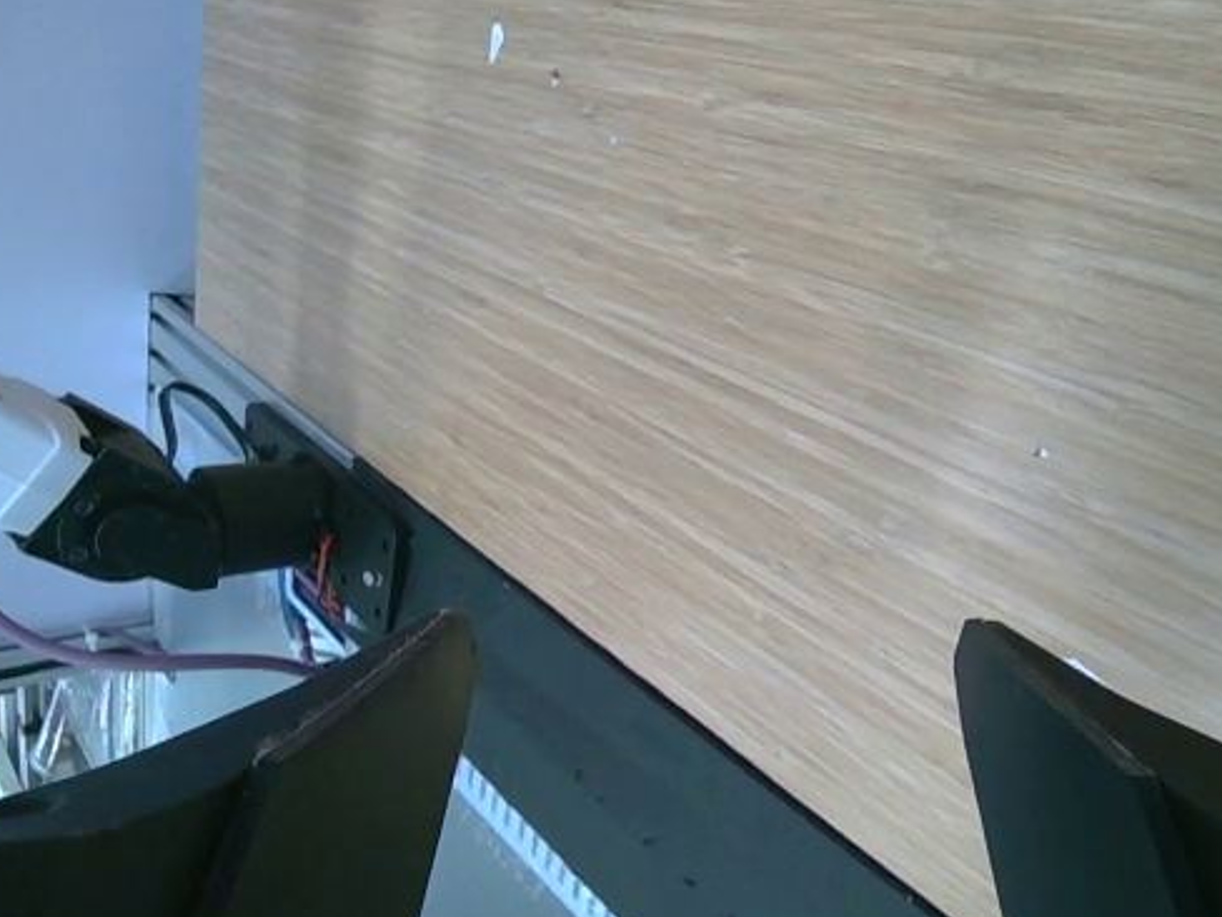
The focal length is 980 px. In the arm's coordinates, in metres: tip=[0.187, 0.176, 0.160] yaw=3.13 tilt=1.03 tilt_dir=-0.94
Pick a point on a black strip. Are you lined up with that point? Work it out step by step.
Black strip: pixel (732, 883)
Going straight down, the gripper lands at: (1118, 531)
Gap right in the picture ≈ -0.137 m
Gap up in the picture ≈ -0.149 m
Picture right, in the arm's axes = (cos(yaw), sin(yaw)) = (cos(3.13), sin(3.13)) = (-1.000, 0.012)
Picture up, in the arm's axes = (-sin(yaw), cos(yaw)) = (-0.012, -1.000)
Move = gap right × picture right + gap up × picture up = -0.137 × (-1.000, 0.012) + (-0.149) × (-0.012, -1.000) = (0.139, 0.147) m
New position = tip + move = (0.187, 0.176) + (0.139, 0.147) = (0.326, 0.323) m
Distance to move = √(0.139² + 0.147²) = 0.202 m
Lined up (within 0.02 m)? 0.202 ≥ 0.02, so no
